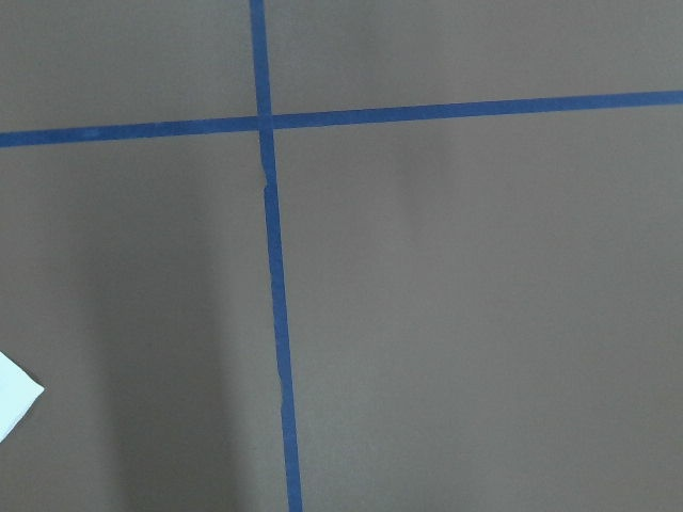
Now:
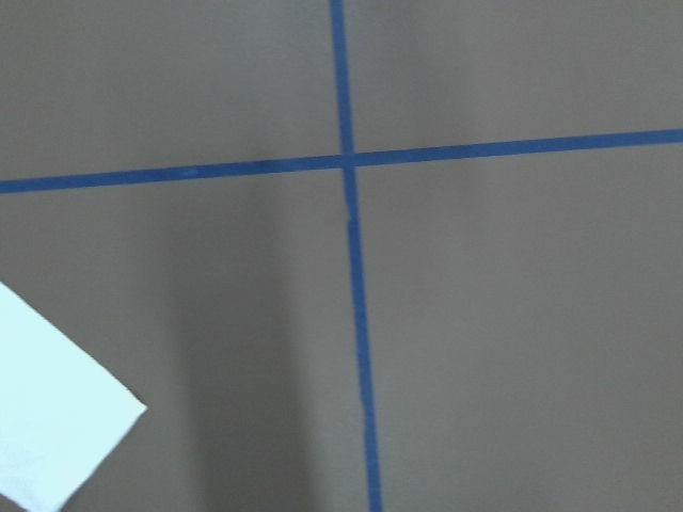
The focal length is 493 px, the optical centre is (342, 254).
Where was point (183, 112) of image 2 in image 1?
[81, 66]
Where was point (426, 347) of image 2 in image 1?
[345, 321]
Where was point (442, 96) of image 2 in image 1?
[364, 58]
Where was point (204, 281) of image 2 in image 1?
[107, 252]
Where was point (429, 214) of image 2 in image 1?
[350, 183]
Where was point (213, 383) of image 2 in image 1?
[119, 362]
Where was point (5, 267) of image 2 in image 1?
out of view
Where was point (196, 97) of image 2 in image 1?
[97, 50]
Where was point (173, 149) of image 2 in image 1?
[71, 107]
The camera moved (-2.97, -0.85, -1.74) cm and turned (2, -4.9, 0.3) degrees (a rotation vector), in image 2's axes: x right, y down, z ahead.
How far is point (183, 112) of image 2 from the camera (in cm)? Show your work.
Match in image 1: (81, 66)
Lens distortion: small
Without the rotation = (81, 66) rotated by (-2, 4.9, -0.3) degrees = (135, 94)
Shift in x = 135 - 183 = -48 px
Pixels from centre = 135 - 342 = -207 px
Depth = (focal length · move right - pixels from centre · move ahead) / shift = (493 · (-2.97) - (-207) · (-1.74)) / (-48) = (-1464.21 - 360.18) / (-48) = -1824.39 / (-48) = 38.0 cm
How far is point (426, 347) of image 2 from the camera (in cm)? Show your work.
Match in image 1: (345, 321)
Lens distortion: small
Without the rotation = (345, 321) rotated by (-2, 4.9, -0.3) degrees = (388, 339)
Shift in x = 388 - 426 = -38 px
Pixels from centre = 388 - 342 = 46 px
Depth = (focal length · move right - pixels from centre · move ahead) / shift = (493 · (-2.97) - 46 · (-1.74)) / (-38) = (-1464.21 - (-80.04)) / (-38) = -1384.17 / (-38) = 36.4 cm
